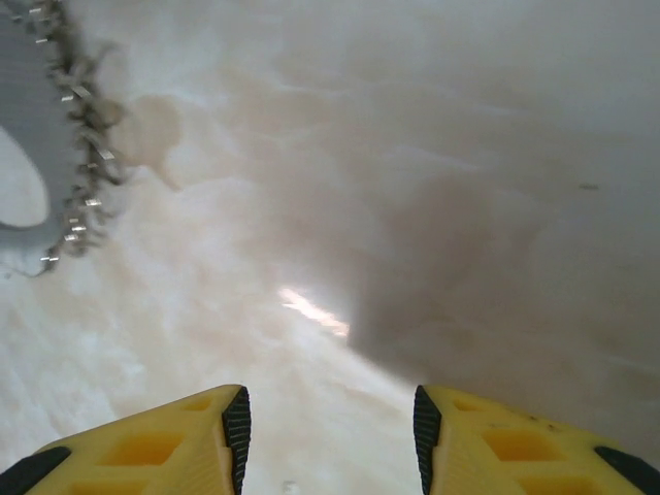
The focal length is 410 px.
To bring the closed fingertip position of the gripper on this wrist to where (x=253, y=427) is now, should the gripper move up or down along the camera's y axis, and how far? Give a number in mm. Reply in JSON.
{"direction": "down", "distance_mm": 23}

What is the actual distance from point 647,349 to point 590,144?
0.041m

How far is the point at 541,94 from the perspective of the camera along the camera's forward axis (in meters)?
0.080

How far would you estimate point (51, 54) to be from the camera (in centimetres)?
15.6

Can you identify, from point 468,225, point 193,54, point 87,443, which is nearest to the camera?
point 87,443

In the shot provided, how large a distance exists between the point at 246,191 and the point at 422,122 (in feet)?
0.178

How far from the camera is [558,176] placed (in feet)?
0.265

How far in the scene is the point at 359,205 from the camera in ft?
0.337

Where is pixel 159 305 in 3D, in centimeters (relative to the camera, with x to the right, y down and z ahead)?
(-6.2, 2.0, 14.8)

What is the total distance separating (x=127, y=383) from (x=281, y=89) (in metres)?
0.133

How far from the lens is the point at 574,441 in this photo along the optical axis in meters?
0.065

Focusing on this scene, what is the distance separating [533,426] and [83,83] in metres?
0.176

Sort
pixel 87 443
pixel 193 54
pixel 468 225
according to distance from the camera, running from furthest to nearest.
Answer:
pixel 193 54 → pixel 468 225 → pixel 87 443

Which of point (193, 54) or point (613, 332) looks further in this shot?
point (193, 54)

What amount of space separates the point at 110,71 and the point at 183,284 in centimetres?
7.9

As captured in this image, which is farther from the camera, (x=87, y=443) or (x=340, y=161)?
(x=340, y=161)

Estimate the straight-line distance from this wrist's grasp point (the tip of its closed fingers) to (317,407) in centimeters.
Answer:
2.9

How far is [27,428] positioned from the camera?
0.218 meters

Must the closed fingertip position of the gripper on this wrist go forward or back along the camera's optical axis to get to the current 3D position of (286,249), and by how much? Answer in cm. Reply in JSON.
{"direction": "forward", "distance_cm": 2.3}

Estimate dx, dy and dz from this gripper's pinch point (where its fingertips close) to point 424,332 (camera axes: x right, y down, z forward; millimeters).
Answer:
(22, -16, 6)

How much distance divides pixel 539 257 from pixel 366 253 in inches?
1.56

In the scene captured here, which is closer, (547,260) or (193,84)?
(547,260)

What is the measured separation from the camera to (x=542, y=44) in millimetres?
78

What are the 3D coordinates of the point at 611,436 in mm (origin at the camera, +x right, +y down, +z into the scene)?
(58, 38, 83)

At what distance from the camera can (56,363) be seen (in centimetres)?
19.1

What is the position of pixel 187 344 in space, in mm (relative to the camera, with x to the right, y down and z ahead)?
(-51, 33, 143)

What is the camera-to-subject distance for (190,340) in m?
0.142
